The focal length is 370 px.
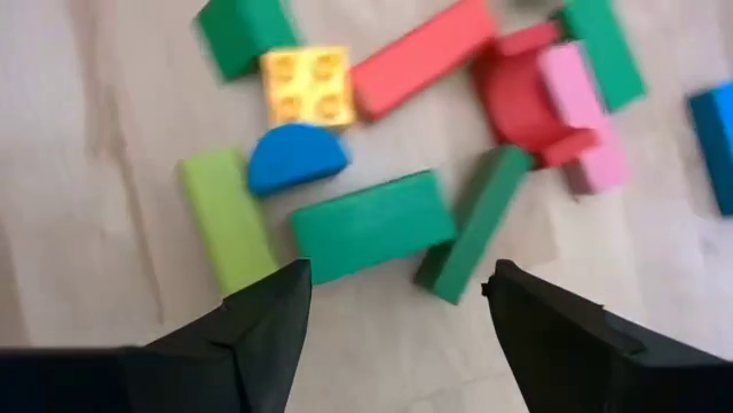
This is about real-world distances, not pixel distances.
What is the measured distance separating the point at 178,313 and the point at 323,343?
6.3 centimetres

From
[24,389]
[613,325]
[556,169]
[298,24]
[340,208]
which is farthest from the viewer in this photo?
[556,169]

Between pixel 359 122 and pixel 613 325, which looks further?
pixel 359 122

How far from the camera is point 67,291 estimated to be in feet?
0.477

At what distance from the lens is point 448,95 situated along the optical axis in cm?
18.3

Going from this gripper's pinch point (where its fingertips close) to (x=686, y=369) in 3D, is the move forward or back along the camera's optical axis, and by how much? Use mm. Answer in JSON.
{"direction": "back", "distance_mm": 61}

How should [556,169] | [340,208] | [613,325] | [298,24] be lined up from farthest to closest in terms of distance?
[556,169] > [298,24] > [340,208] > [613,325]

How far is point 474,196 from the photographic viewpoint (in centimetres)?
16.3

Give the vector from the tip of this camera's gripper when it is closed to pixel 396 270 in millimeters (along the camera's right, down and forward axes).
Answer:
(2, 10, 65)

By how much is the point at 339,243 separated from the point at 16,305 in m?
0.127

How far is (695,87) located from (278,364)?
27.5 cm

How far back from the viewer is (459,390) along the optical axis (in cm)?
17.8

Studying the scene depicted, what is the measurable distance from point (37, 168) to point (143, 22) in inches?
2.87

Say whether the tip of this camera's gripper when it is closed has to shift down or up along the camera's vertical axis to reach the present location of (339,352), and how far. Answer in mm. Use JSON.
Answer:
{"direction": "down", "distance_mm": 46}

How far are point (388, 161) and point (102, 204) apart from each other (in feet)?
0.401

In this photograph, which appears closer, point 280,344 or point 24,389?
point 24,389

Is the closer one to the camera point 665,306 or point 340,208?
point 340,208

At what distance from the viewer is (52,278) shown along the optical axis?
144 millimetres

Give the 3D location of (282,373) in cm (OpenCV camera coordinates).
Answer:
(-1.9, 3.5, 7.9)

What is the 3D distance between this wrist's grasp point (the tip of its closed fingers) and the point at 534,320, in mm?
38

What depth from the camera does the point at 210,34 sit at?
0.157m

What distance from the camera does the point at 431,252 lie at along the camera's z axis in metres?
0.173

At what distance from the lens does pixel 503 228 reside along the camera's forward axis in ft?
0.612

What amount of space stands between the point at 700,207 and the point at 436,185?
178 mm

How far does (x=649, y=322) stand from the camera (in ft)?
0.668

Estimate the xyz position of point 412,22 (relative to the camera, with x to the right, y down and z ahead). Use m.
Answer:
(0.021, -0.092, 0.181)

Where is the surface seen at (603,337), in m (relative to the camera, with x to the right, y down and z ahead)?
(0.040, 0.022, 0.063)
